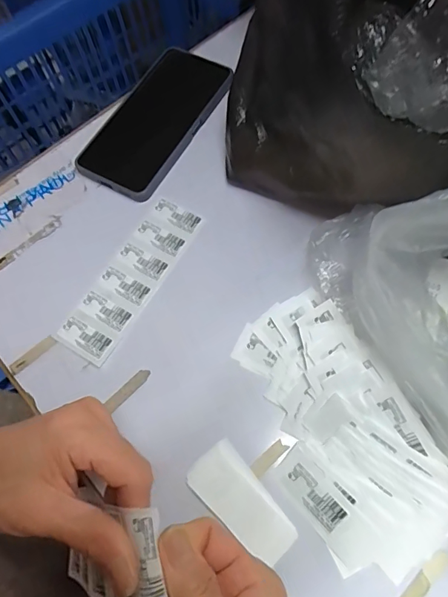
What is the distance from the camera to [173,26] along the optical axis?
3.288 ft

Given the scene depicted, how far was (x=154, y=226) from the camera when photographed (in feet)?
1.214

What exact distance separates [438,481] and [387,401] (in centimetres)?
5.6

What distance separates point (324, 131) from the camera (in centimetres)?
28.4

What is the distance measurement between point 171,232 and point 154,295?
0.059 meters

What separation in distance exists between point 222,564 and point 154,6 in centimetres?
114.3

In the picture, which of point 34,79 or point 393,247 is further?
point 34,79

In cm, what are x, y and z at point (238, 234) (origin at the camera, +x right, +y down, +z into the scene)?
(1.2, -5.3, 35.7)

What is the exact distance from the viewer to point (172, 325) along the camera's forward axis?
33.8cm

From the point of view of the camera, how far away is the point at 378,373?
0.287m

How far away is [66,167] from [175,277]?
6.02 inches

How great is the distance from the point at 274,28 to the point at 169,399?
10.95 inches

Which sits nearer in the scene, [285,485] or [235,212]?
[285,485]

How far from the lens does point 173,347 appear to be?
33.3 cm

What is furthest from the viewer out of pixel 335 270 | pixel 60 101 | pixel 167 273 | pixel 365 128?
pixel 60 101

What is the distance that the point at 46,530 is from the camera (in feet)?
0.665

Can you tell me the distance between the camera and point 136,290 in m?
0.349

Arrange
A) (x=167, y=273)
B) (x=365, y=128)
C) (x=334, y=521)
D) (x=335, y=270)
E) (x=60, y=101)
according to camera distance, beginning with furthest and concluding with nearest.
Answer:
(x=60, y=101) → (x=167, y=273) → (x=335, y=270) → (x=334, y=521) → (x=365, y=128)

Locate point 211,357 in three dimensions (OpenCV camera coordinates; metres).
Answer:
(-0.009, 0.045, 0.327)

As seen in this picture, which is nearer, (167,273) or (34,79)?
(167,273)

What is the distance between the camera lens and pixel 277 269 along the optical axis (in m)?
0.347

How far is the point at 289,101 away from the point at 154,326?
0.192 metres

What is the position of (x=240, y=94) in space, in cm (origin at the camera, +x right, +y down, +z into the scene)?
(1.4, -16.6, 34.9)
